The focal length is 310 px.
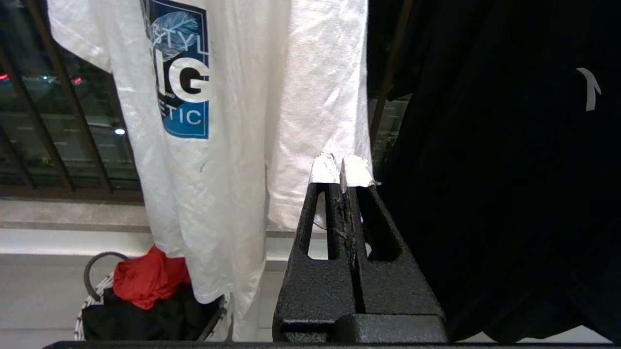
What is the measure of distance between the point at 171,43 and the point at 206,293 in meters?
0.386

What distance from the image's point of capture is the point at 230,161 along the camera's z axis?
0.960 ft

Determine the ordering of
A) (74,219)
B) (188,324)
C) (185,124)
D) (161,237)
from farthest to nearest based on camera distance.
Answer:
(74,219), (188,324), (161,237), (185,124)

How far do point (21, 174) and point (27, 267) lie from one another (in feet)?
1.210

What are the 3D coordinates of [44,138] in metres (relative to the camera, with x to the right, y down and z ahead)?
(-0.895, -0.124, 1.046)

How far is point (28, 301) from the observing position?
109.9 cm

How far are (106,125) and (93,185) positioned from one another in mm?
281

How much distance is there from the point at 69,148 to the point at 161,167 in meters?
0.865

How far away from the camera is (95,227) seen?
108.3 cm

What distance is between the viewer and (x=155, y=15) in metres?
0.279

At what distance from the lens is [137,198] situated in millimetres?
1155

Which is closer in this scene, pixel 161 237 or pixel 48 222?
pixel 161 237

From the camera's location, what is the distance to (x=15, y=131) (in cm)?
103.3

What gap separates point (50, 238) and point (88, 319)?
65.8 cm

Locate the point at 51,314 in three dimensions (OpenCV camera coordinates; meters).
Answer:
(-0.891, 0.478, 1.071)

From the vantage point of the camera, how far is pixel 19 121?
1.016 m

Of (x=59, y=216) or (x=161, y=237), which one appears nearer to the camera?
(x=161, y=237)

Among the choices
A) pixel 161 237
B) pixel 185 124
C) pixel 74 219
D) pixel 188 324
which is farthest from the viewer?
pixel 74 219

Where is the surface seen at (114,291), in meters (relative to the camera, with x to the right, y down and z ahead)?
(-0.507, 0.298, 0.805)

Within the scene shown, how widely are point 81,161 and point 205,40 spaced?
109.9 cm

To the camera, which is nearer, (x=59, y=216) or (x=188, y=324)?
(x=188, y=324)

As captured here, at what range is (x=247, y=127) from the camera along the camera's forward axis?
26.1cm

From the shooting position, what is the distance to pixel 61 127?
102.8 cm
